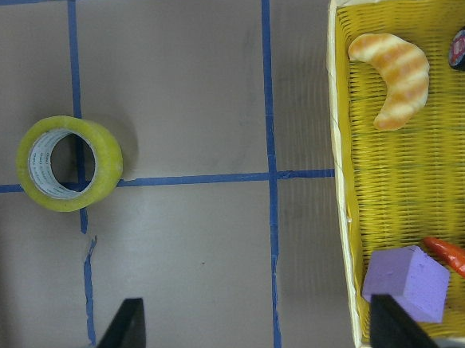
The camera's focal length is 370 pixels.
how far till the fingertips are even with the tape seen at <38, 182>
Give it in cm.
27.3 centimeters.
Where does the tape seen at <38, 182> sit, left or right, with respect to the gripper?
Left.
